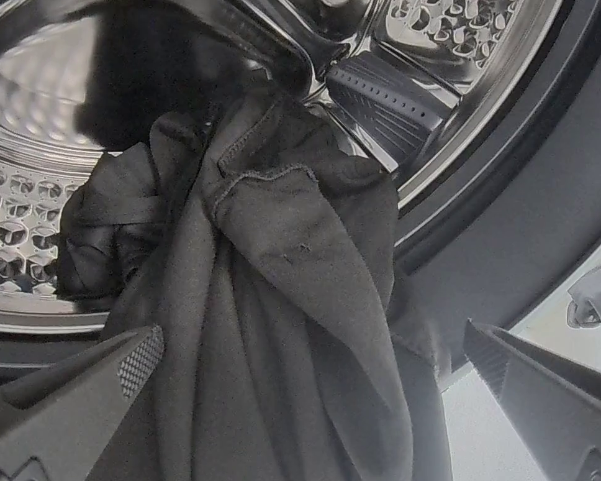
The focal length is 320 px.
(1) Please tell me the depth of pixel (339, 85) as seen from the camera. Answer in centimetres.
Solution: Roughly 26.4 centimetres.
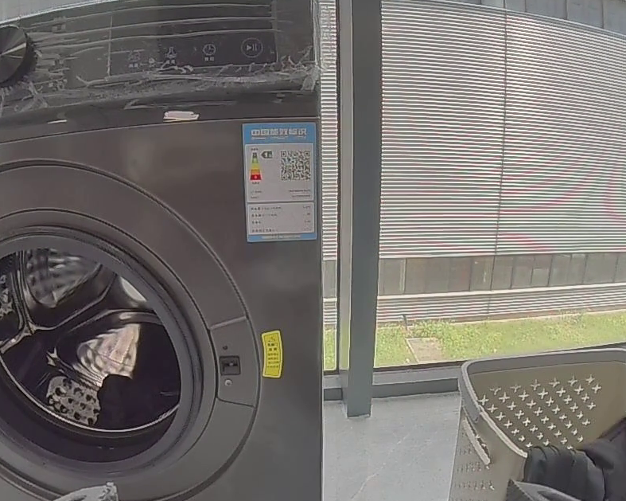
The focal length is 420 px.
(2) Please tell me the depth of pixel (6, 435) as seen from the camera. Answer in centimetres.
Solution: Roughly 42.7 centimetres.
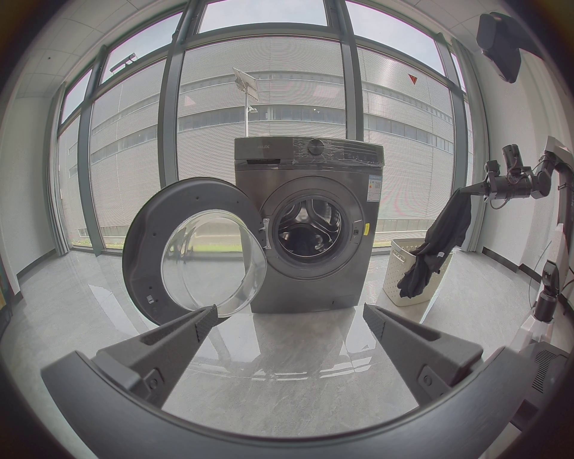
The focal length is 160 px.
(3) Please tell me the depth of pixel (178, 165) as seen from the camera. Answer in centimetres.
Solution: Roughly 110.4 centimetres.
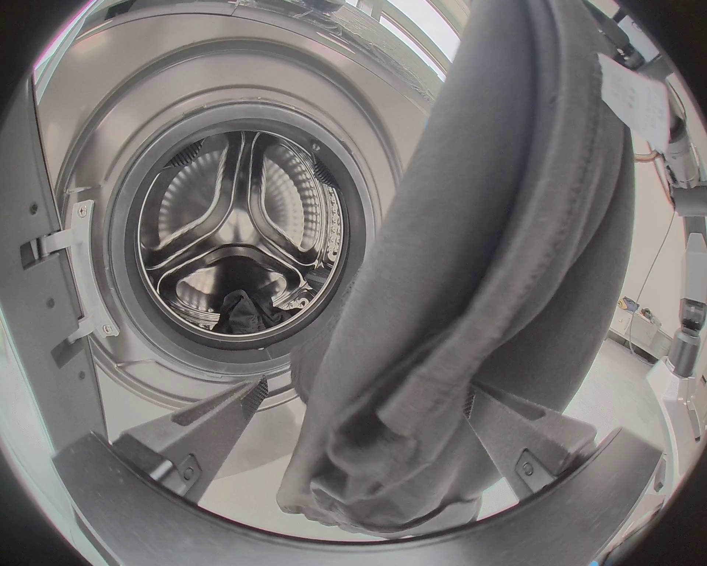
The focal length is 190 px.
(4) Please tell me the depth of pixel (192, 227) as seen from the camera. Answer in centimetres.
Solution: Roughly 33.1 centimetres.
